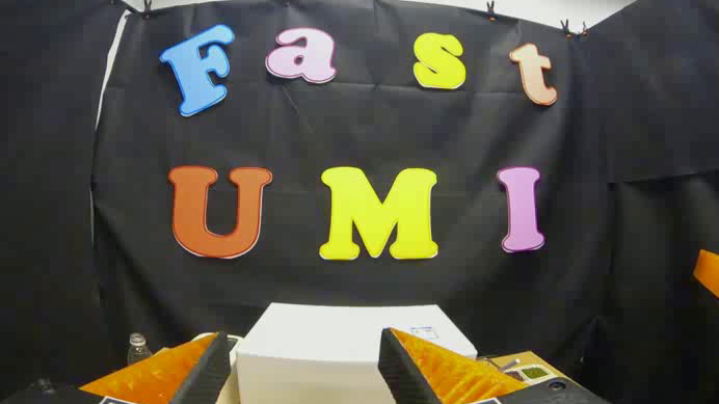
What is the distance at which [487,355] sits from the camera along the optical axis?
0.90 metres

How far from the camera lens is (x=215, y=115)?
2.829 ft

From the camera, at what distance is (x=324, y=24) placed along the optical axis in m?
0.92

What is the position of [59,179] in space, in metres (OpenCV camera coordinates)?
(-0.803, -0.060, 0.624)

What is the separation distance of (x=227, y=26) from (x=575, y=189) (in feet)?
4.18

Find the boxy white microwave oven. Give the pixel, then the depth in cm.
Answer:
[331,375], 44.8 cm

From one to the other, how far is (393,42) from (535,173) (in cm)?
64.1

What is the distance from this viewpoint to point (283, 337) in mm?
520

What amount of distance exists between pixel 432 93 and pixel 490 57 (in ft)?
0.98

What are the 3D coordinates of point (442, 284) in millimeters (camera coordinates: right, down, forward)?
(240, 264, 901)

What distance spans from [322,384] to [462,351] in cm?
22.9

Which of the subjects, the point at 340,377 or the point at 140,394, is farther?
the point at 340,377

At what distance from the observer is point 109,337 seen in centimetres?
73.6

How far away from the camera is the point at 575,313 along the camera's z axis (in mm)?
855

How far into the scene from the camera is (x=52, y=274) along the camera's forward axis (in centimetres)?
58.0

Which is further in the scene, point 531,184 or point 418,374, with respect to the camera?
point 531,184

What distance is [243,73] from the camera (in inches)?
34.71
